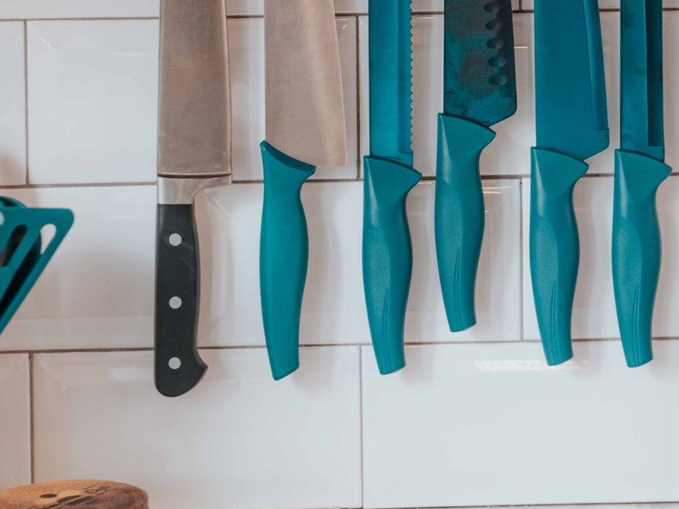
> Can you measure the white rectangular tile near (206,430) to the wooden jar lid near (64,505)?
127 millimeters.
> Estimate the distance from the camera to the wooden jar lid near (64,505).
869 millimeters.
